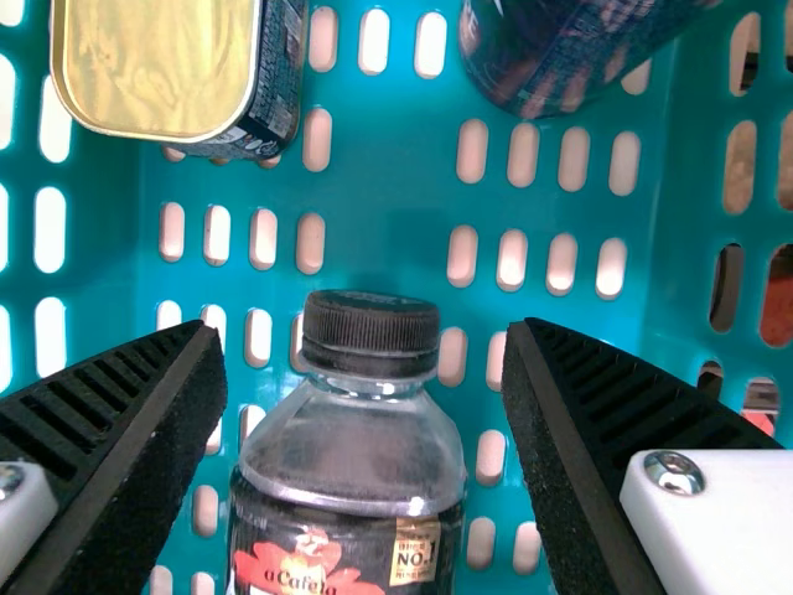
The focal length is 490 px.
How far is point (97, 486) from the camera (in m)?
0.070
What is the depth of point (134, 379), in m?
0.094
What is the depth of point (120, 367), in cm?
9.7
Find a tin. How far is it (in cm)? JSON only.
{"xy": [155, 62], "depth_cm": 12.6}
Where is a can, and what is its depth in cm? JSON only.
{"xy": [564, 50], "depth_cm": 11.2}
